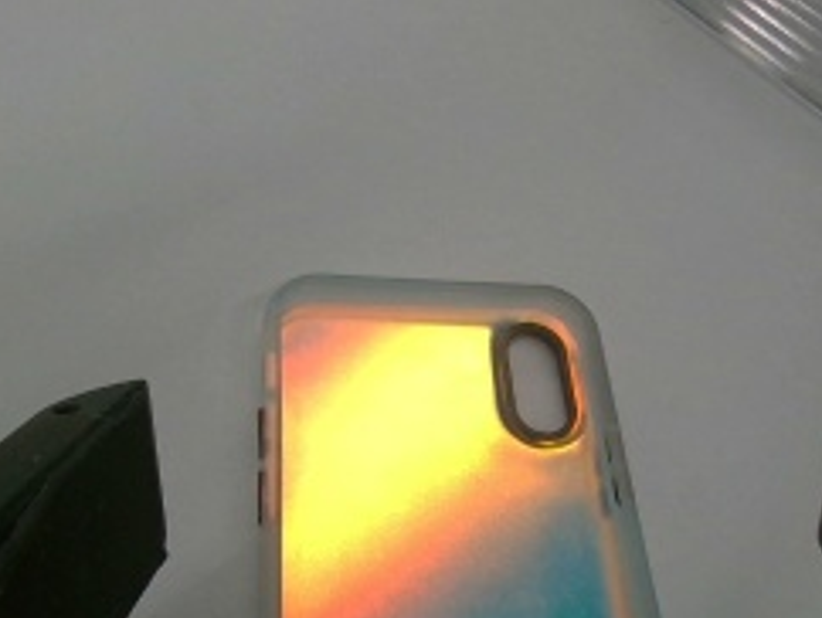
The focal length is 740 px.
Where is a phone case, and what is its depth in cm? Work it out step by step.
Position in the image: (439, 558)
Edge pixels: (266, 543), (643, 543)
Size in the image = 643 - 266 = 377 px
Physical size ~ 7.9 cm
Distance from the camera = focal length * physical size / size in the image = 740 * 7.9 / 377 = 15.5 cm
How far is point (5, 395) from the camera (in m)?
0.143
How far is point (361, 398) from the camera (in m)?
0.159
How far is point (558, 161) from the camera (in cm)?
20.7
